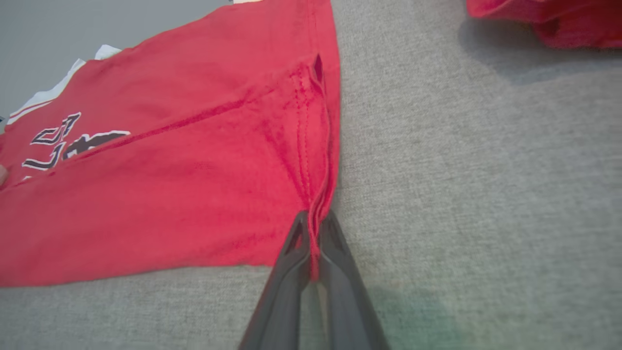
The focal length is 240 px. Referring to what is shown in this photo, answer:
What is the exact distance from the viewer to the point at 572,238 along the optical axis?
0.241ft

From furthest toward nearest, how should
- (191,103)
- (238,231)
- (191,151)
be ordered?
1. (191,103)
2. (191,151)
3. (238,231)

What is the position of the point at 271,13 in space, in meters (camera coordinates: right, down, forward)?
(-0.030, -0.136, 0.178)

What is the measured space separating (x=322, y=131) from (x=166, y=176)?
0.090 meters

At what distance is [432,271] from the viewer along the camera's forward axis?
0.081 metres

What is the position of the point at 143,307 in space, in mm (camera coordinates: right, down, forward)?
(-77, 52, 108)

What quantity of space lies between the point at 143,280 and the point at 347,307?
0.346 feet

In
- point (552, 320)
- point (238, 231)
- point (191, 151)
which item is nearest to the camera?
point (552, 320)

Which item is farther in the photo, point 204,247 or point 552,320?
point 204,247

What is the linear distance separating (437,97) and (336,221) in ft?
0.241

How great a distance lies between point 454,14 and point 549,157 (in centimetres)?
9.5

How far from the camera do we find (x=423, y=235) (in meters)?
0.086

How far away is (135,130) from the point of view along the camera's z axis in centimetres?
15.8

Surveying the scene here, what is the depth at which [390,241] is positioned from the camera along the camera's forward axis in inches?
3.48

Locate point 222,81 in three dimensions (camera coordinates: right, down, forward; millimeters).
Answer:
(-59, -75, 158)

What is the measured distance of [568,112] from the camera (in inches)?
3.48

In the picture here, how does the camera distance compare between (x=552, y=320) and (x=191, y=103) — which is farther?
(x=191, y=103)

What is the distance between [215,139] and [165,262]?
68mm

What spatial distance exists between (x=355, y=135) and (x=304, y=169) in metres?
0.029

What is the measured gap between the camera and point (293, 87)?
5.06 inches

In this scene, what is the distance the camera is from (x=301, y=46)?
0.153 meters

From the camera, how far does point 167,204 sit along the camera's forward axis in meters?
0.126

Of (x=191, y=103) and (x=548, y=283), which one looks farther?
(x=191, y=103)
